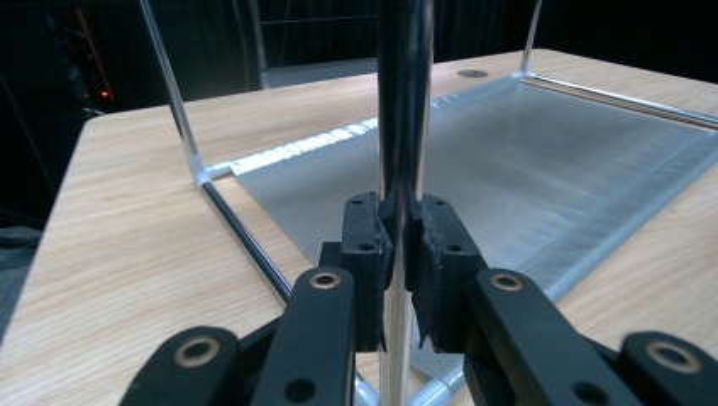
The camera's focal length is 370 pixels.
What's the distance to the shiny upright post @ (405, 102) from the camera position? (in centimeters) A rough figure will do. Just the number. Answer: 7
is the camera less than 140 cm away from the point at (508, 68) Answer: yes
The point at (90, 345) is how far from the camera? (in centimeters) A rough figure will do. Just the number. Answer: 19
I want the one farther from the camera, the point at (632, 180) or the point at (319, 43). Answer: point at (319, 43)
